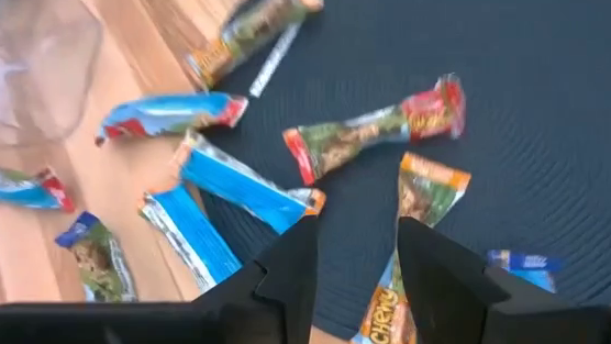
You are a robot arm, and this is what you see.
How far away from the viewer does the point at (598,89) sit? Answer in cm.
Answer:
23.9 cm
What's the additional depth of the point at (130,156) compared with the point at (300,326)? Answer in cm.
Answer:
24.9 cm
Please verify whether the lens is less than 14 cm from the point at (364,269).
Answer:
no
Which one is closer to the lens, the point at (393,25) or the point at (566,92), in this image?
Answer:
the point at (566,92)
